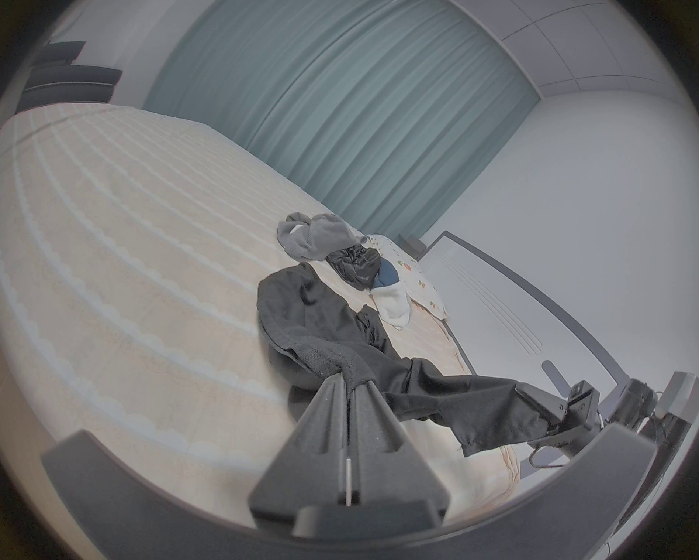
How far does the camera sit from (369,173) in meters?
1.441

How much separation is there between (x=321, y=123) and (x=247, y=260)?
1.504m

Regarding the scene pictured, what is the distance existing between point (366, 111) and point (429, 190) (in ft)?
2.834

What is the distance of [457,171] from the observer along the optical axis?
144.8cm

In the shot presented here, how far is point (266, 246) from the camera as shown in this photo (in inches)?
15.65

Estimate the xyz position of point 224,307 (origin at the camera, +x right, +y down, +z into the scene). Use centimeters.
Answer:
(-16.5, 3.7, 22.3)

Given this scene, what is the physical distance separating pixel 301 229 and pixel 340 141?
4.244 feet

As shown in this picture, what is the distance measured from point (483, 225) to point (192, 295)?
148.2 cm

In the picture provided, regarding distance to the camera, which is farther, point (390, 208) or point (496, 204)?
point (390, 208)

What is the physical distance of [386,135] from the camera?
1.295 metres

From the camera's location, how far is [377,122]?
4.086 ft

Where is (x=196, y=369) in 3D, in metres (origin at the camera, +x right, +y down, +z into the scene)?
(-0.153, 0.089, 0.147)

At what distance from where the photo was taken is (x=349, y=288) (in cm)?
53.9

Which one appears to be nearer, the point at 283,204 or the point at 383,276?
the point at 383,276

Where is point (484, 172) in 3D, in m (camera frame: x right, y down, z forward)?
(1.229, -0.976, 1.380)

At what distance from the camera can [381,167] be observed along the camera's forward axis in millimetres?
1424

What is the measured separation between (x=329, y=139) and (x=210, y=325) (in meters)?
1.610

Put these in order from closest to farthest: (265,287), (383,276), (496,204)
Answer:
1. (265,287)
2. (383,276)
3. (496,204)

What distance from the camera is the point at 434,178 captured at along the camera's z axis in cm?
149.0

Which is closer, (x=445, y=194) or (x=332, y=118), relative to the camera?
(x=332, y=118)

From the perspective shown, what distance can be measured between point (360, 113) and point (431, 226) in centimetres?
116.7

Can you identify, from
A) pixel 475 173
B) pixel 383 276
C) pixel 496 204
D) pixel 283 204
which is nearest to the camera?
pixel 383 276

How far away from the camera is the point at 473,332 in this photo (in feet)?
2.544
